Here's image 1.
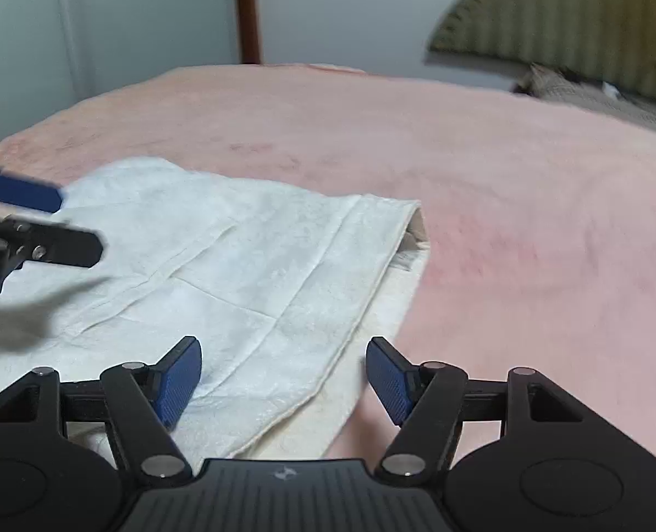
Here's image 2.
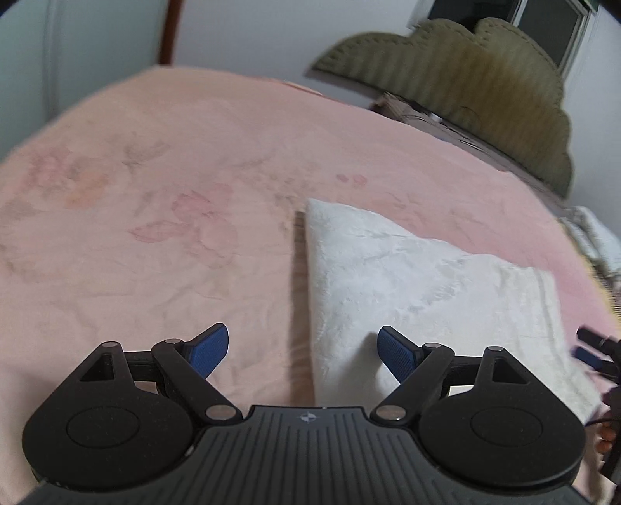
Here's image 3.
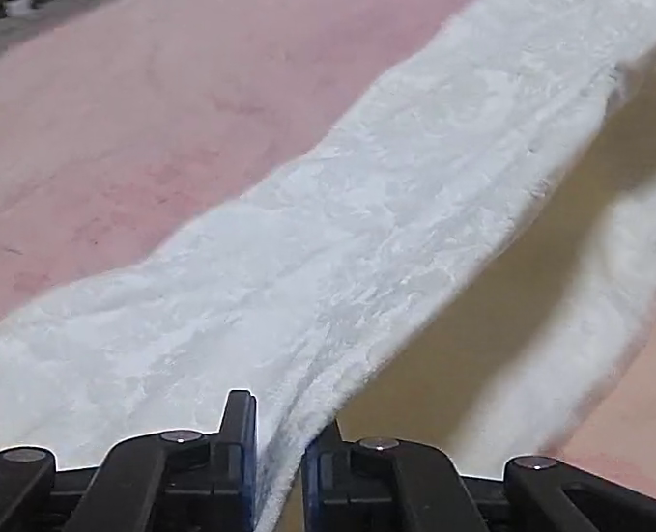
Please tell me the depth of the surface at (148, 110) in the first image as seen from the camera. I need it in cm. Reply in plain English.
The camera's distance to the surface at (148, 110) in the first image comes out to 56.0 cm.
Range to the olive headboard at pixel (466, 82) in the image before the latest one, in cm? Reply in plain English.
From where the picture was taken, the olive headboard at pixel (466, 82) in the image before the latest one is about 112.2 cm away.
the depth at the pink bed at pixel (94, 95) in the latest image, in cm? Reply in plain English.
The z-distance from the camera to the pink bed at pixel (94, 95) in the latest image is 47.4 cm.
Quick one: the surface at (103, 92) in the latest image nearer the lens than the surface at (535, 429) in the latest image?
No
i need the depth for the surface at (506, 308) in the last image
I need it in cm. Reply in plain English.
The surface at (506, 308) in the last image lies at roughly 21.7 cm from the camera.
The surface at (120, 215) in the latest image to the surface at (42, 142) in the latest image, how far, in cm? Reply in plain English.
From the surface at (120, 215) in the latest image to the surface at (42, 142) in the latest image it is 15.2 cm.
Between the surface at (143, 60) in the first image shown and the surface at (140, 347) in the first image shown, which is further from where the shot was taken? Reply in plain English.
Of the two, the surface at (140, 347) in the first image shown and the surface at (143, 60) in the first image shown, the farther is the surface at (143, 60) in the first image shown.
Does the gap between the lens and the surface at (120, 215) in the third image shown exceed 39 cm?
No
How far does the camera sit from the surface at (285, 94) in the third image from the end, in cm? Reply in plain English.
The camera is separated from the surface at (285, 94) in the third image from the end by 60.6 cm.
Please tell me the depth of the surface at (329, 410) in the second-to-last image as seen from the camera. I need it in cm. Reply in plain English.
Along the camera's viewing axis, the surface at (329, 410) in the second-to-last image is 6.5 cm out.
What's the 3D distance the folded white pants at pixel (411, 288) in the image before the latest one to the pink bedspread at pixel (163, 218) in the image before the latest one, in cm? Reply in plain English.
distance from the folded white pants at pixel (411, 288) in the image before the latest one to the pink bedspread at pixel (163, 218) in the image before the latest one is roughly 19.6 cm
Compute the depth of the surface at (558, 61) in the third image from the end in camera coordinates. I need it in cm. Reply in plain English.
The distance between the lens and the surface at (558, 61) in the third image from the end is 107.9 cm.
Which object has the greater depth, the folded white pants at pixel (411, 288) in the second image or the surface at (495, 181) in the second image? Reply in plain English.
Checking the folded white pants at pixel (411, 288) in the second image against the surface at (495, 181) in the second image, the farther from the camera turns out to be the surface at (495, 181) in the second image.
